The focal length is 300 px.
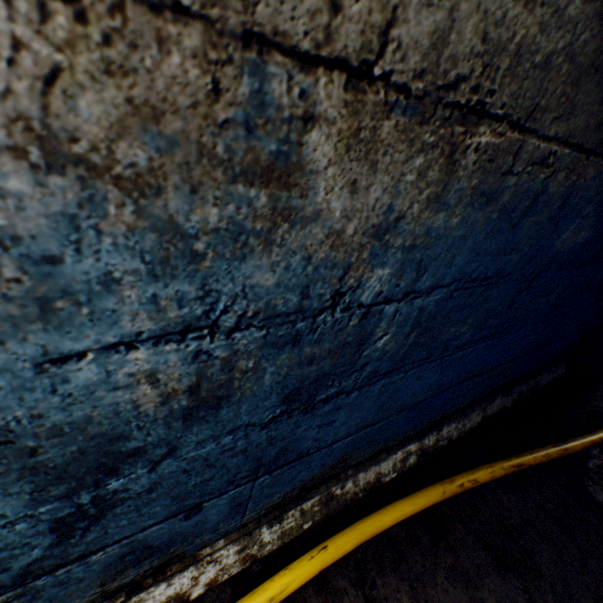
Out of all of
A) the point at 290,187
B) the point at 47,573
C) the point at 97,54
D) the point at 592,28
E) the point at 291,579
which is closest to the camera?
the point at 97,54

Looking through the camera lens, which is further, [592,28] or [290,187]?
[592,28]

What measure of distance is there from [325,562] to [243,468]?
79 centimetres

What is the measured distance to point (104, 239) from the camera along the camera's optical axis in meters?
0.30

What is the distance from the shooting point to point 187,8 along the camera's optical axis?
225 millimetres

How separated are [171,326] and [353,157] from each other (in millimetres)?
321

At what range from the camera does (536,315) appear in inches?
51.3

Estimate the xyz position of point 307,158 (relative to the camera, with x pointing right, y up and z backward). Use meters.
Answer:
(0.01, 0.16, -0.35)

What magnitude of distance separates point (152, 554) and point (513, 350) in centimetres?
170

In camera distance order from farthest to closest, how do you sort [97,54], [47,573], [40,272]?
[47,573]
[40,272]
[97,54]

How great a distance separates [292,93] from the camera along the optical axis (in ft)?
0.97

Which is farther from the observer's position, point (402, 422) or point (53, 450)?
point (402, 422)

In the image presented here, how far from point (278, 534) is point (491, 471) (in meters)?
1.28

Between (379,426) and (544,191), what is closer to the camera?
(544,191)

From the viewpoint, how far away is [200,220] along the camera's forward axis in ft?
1.09

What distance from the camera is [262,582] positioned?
1.15 m

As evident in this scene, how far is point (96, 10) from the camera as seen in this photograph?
0.67ft

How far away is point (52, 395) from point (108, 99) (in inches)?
13.8

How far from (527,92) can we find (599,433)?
2782 millimetres

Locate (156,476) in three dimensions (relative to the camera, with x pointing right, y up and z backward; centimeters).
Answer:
(-30, -36, -62)

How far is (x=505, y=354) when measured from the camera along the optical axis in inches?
58.9

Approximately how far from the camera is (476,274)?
76 centimetres

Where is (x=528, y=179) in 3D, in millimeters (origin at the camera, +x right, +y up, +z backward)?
(449, 242, -598)
